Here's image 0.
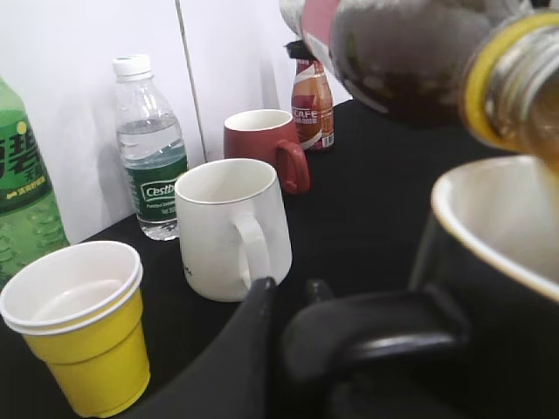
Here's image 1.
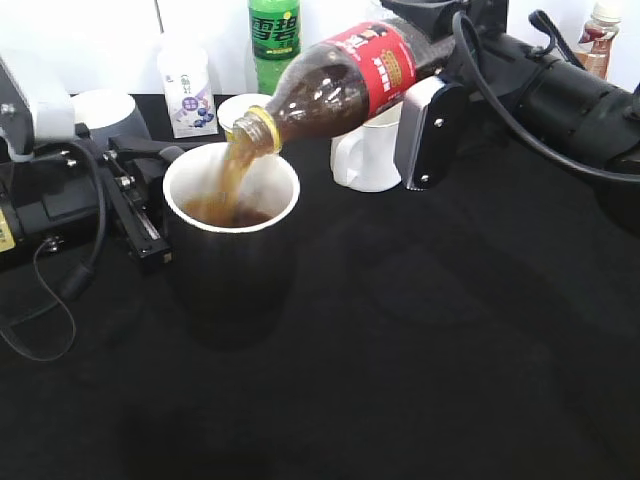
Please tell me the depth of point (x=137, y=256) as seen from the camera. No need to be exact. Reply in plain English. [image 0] The range from the camera to point (x=137, y=256) is 251 mm.
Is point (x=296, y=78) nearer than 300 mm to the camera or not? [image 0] no
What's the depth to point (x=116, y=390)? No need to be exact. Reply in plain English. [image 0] The estimated depth of point (x=116, y=390) from the camera is 244 mm.
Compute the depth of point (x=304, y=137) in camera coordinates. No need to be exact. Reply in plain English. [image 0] The camera is separated from point (x=304, y=137) by 581 mm.
